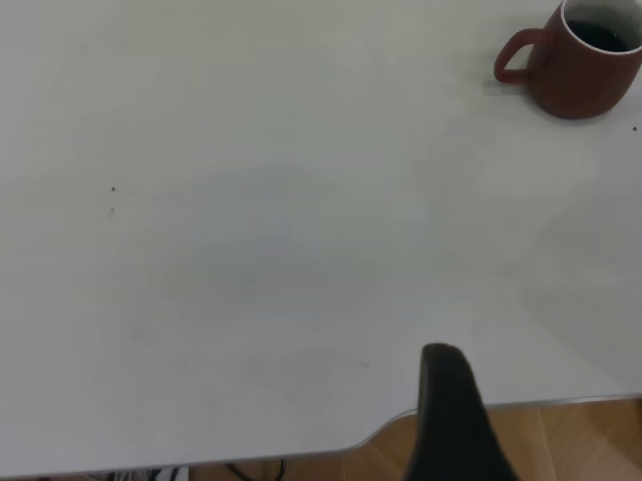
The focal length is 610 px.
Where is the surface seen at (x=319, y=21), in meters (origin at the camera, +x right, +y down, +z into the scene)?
(-0.008, -0.230, 0.628)

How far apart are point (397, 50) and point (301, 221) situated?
21.4cm

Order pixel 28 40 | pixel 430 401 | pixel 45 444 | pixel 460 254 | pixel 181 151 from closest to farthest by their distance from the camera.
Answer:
pixel 430 401 < pixel 45 444 < pixel 460 254 < pixel 181 151 < pixel 28 40

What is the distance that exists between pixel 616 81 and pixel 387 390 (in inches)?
12.99

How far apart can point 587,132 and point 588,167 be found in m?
0.04

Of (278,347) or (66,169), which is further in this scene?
(66,169)

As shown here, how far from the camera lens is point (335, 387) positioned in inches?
18.56

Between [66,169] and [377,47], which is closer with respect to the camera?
[66,169]

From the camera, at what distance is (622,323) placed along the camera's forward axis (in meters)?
0.50

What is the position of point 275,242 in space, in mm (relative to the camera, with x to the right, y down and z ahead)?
(-45, -5, 522)

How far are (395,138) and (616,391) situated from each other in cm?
28.0

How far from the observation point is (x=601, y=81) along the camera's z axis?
53.2cm

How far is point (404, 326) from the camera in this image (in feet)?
1.62

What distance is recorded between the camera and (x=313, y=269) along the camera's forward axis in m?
0.51

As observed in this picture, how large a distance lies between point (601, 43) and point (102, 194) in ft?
1.53

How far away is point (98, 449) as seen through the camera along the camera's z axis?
45.0 centimetres

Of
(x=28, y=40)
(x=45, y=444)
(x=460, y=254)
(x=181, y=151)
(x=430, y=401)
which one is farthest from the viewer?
(x=28, y=40)

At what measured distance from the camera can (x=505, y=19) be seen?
24.93 inches

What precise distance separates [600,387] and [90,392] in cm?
38.7

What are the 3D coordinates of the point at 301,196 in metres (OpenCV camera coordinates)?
(-0.023, -0.045, 0.541)

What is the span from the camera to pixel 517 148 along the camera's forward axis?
567 mm

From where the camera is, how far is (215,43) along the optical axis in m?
0.61

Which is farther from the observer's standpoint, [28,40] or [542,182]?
[28,40]
